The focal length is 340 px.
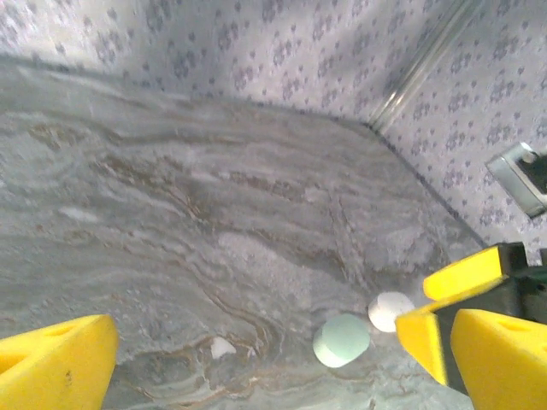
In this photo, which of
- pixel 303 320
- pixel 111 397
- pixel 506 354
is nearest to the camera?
pixel 506 354

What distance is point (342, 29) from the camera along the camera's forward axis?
649 millimetres

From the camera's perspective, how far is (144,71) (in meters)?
0.535

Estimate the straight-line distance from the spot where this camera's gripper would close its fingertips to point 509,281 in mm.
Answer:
119

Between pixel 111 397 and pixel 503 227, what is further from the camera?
pixel 503 227

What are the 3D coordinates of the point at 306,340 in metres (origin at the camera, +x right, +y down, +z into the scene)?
(0.028, 0.132, 0.327)

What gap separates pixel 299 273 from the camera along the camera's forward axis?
0.386m

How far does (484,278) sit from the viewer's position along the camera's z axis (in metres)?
0.251

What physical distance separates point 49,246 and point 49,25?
12.98 inches

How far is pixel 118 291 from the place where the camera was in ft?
0.912

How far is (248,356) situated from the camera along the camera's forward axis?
0.288 metres

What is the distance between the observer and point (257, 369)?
0.284 meters

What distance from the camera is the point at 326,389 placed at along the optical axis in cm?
29.8

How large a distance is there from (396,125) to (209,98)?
1.714 feet

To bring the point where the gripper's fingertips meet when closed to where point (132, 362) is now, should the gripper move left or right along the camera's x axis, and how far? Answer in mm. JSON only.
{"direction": "left", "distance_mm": 108}

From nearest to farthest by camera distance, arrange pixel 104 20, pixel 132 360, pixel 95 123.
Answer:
pixel 132 360, pixel 95 123, pixel 104 20

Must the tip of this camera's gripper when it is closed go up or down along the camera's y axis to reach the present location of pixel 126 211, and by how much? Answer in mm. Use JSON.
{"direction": "up", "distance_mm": 29}

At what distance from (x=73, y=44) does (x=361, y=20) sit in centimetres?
50.7

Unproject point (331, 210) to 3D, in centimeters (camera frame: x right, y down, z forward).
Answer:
(8.1, 0.8, 50.8)

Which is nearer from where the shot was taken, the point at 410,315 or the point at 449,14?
the point at 410,315

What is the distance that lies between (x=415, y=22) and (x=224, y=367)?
774 mm

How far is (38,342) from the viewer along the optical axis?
0.244ft

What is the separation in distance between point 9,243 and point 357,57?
2.275 feet

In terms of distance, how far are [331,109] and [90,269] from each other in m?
0.661

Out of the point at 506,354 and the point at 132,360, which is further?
the point at 132,360

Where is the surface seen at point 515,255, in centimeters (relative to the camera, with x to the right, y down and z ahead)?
(17.4, 3.7, 24.2)

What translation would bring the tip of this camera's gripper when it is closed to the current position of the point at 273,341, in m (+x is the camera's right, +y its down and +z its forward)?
(-0.005, 0.091, 0.217)
